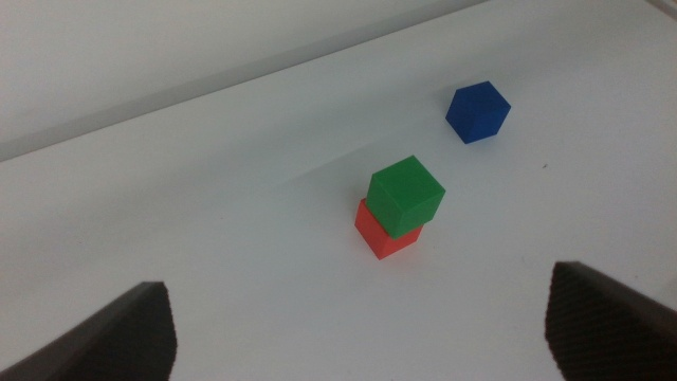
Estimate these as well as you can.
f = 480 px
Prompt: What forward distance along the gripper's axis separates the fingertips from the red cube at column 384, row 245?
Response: 32 cm ahead.

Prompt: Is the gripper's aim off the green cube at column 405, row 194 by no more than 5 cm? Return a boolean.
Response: false

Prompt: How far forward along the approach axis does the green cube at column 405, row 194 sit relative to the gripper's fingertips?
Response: Around 30 cm forward.

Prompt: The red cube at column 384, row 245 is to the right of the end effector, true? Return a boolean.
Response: true

